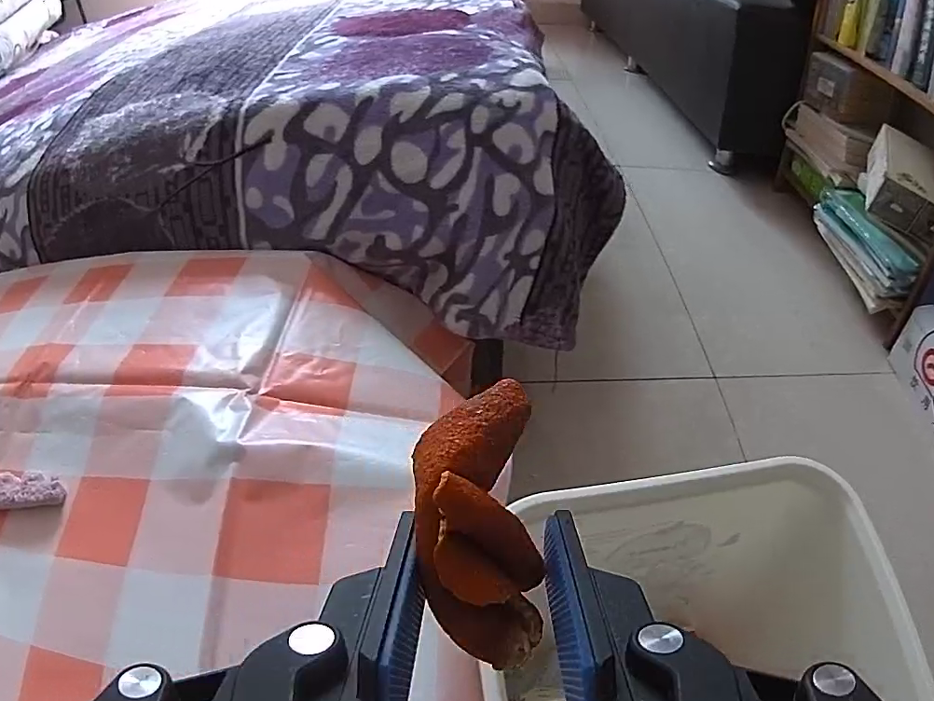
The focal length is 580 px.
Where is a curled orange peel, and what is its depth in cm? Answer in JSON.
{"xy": [474, 519], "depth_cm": 10.5}
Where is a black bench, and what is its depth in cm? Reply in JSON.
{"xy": [694, 24], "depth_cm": 99.3}
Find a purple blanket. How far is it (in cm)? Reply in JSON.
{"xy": [217, 128], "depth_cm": 43.4}
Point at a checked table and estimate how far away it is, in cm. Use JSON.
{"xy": [144, 426], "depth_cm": 30.5}
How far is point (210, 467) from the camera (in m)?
0.288
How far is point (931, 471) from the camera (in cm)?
59.2
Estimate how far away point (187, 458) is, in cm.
29.2
